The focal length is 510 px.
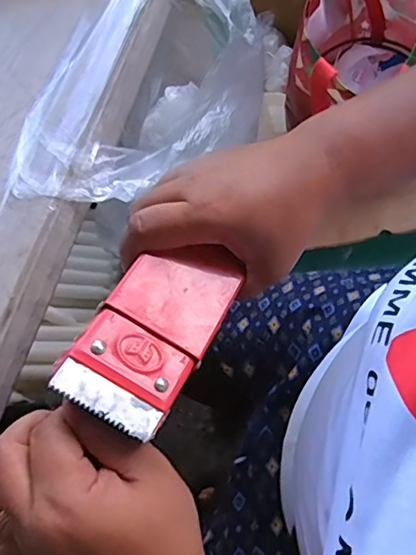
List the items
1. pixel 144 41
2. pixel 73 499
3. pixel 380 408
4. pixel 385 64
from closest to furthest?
pixel 380 408 < pixel 73 499 < pixel 144 41 < pixel 385 64

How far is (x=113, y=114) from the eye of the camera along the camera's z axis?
0.48 metres

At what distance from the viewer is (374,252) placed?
2.068ft

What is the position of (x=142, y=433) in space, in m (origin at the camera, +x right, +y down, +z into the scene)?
(-0.026, 0.070, 0.257)

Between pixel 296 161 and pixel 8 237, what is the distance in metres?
0.25

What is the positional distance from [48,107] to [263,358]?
11.73 inches

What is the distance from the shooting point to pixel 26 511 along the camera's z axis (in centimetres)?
25.7

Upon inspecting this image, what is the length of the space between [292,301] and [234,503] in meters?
0.20

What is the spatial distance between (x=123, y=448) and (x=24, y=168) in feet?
0.88

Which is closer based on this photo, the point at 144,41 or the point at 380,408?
the point at 380,408

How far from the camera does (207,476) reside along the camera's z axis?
106.6cm

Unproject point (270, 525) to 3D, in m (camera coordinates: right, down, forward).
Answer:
(0.060, 0.212, 0.466)

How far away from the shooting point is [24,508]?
0.26 m

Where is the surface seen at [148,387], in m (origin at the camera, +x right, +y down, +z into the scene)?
(-0.025, 0.052, 0.267)

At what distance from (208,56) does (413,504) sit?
563mm

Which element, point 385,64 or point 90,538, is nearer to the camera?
point 90,538

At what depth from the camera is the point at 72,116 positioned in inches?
18.04

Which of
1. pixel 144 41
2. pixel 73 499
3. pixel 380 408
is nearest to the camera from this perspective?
pixel 380 408

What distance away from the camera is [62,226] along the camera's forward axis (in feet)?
1.46

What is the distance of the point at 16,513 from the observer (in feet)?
0.85

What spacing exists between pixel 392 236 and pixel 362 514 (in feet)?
1.56

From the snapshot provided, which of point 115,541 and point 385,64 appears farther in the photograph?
point 385,64

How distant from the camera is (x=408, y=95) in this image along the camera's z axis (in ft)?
0.96
